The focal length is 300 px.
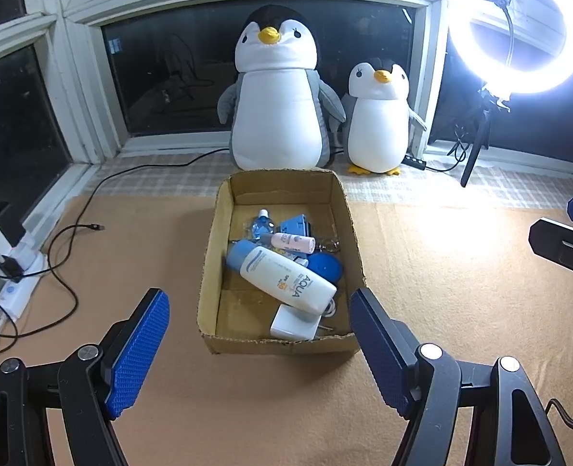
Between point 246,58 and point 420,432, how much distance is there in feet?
1.591

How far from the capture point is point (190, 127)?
62.4 centimetres

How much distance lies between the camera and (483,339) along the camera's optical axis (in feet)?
1.002

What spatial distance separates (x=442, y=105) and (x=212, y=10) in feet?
1.659

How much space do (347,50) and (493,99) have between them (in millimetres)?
311

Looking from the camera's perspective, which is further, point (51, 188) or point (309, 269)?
point (51, 188)

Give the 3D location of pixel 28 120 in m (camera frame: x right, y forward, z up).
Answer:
(-0.509, 0.390, 0.217)

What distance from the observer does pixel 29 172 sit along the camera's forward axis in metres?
0.417

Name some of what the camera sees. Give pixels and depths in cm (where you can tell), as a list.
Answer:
- round blue lid (326,268)
- lit ring light (518,25)
- shallow cardboard box (213,240): 35.3 cm
- white charger block (293,323): 30.5 cm
- small pink-and-white tube (293,241): 37.0 cm
- white AQUA sunscreen bottle (287,279): 32.5 cm

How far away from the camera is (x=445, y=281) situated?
37.3cm

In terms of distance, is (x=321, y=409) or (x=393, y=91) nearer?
(x=321, y=409)

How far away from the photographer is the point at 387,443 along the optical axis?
0.234 meters

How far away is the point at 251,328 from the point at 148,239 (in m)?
0.224

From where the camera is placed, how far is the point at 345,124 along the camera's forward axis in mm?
518

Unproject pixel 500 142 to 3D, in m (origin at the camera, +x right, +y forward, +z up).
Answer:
(0.568, 0.601, 0.221)

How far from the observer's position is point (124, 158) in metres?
0.604

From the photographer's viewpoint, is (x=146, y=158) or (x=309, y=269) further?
(x=146, y=158)

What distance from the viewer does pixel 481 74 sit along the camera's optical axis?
1.287 ft
